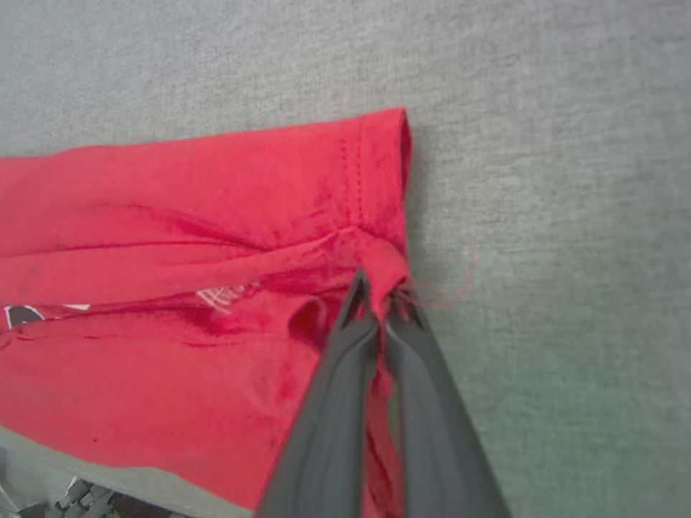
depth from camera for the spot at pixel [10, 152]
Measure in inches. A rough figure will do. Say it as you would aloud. eight inches
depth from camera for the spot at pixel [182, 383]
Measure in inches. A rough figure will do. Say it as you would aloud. six inches
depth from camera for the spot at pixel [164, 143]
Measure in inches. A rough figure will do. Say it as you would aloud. six inches
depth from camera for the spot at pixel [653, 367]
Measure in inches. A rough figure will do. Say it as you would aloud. three inches
